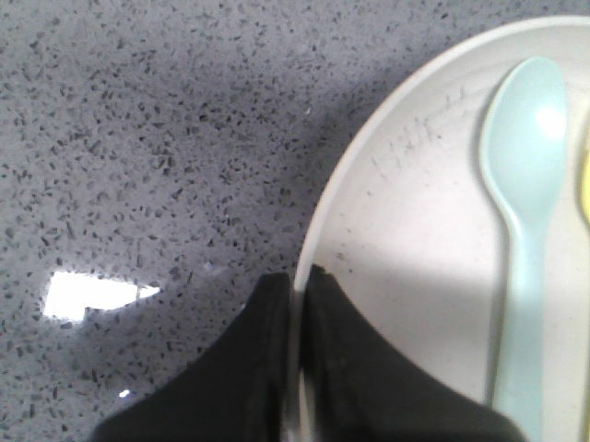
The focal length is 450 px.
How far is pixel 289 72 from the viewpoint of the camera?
0.157 metres

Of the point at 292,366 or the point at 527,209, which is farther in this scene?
the point at 527,209

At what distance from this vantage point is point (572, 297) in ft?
0.541

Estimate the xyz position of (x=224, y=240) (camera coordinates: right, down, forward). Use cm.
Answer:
(-2.4, 1.4, 15.1)

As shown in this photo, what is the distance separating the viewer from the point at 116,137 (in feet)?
0.486

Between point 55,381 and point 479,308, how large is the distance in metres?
0.142

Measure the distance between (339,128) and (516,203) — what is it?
0.220 ft

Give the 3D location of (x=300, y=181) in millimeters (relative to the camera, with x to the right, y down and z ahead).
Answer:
(2, -6, 156)

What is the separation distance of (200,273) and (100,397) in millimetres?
49

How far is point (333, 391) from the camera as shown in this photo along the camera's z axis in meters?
0.070

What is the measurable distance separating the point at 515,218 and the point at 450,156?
33 mm

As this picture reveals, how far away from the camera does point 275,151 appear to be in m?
0.155

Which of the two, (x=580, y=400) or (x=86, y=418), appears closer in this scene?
(x=86, y=418)

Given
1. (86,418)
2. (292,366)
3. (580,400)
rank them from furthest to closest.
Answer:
(580,400)
(86,418)
(292,366)

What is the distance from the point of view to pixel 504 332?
162 mm

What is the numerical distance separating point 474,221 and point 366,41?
0.074 m

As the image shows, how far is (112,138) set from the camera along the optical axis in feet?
0.485

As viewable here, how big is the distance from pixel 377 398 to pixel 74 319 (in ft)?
0.375

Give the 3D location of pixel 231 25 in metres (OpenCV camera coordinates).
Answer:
(-0.022, -0.060, 0.155)

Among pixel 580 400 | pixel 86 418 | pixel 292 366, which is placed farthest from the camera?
pixel 580 400

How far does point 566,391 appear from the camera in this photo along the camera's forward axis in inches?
6.48

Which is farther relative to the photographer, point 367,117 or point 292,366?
point 367,117

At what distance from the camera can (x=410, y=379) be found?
0.070 metres
